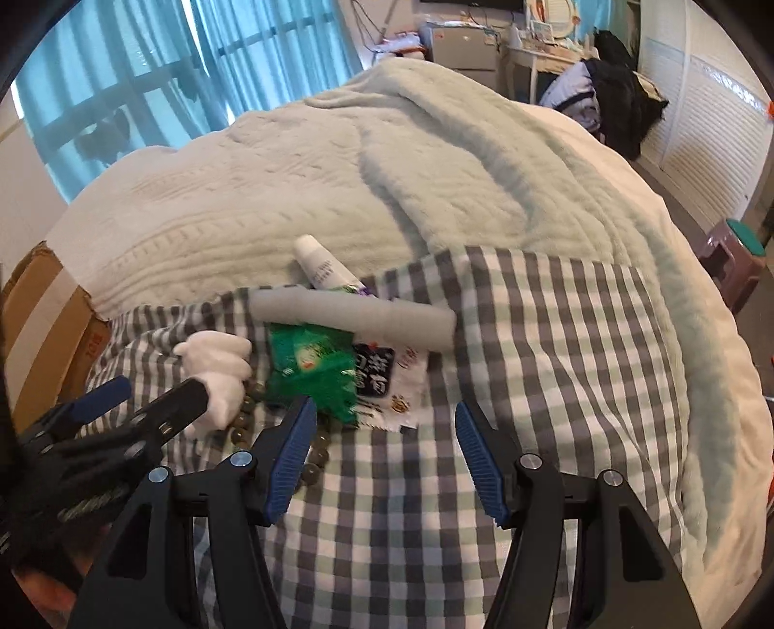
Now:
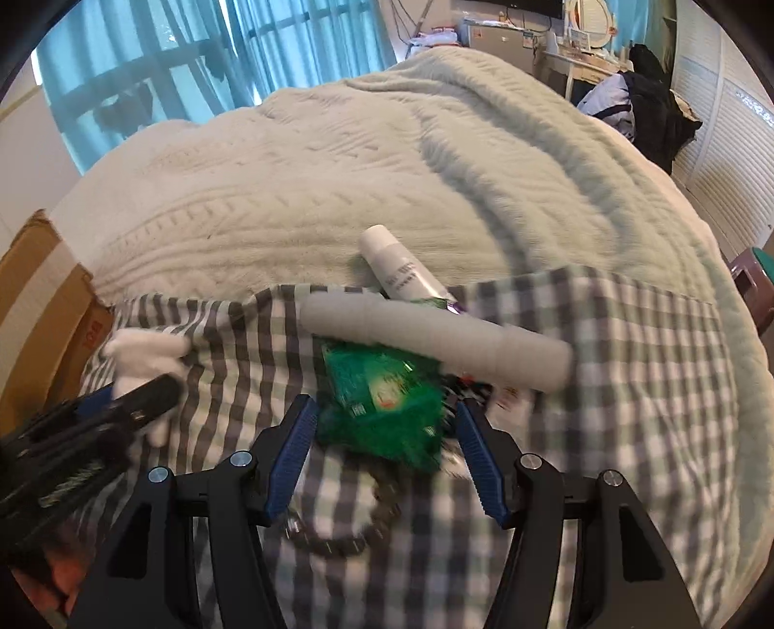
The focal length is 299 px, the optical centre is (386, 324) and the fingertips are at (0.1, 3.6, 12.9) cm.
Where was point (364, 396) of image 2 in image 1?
[291, 361]
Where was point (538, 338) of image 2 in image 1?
[422, 308]
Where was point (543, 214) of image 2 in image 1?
[452, 207]
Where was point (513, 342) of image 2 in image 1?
[400, 312]
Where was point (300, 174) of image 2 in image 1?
[256, 197]
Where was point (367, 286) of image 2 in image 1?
[300, 282]
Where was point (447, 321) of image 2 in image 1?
[351, 302]
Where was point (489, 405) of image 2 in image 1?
[392, 366]
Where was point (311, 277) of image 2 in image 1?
[261, 280]
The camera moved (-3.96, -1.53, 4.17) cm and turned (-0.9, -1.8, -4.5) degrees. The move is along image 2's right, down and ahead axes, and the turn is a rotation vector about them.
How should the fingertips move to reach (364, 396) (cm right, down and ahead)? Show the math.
In image 1: (291, 361)
Lens distortion: small
With the camera's turn undone = (291, 361) rotated by (0.9, 1.8, 4.5) degrees = (299, 349)
Parallax in x = 299 − 364 = -65 px
Pixels from centre = 299 − 386 = -87 px
Depth = (focal length × move right − pixels from centre × move ahead) ÷ parallax = (299 × (-3.96) − (-87) × 4.17) ÷ (-65) = (-1184.04 − (-362.79)) ÷ (-65) = -821.25 ÷ (-65) = 12.6 cm
Right of the camera = (x − centre x) × depth ÷ focal length = (364 − 386) × 12.6 ÷ 299 = -0.9 cm
Down from the camera = (y − centre y) × depth ÷ focal length = (396 − 324) × 12.6 ÷ 299 = 3.0 cm
Offset = (right, down, depth) − fingertips = (-0.9, 3.0, 12.6) − (0.1, 3.6, 12.9) = (-1.0, -0.6, -0.3) cm
Between the fingers? yes
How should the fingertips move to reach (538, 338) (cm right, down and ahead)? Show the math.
In image 1: (422, 308)
Lens distortion: too large to triangulate
Depth ≈ 11.7 cm
Right of the camera ≈ 6.5 cm
Down from the camera ≈ 0.6 cm
Offset = (right, down, depth) − fingertips = (6.5, 0.6, 11.7) − (0.1, 3.6, 12.9) = (6.4, -3.0, -1.2) cm
Between the fingers? no
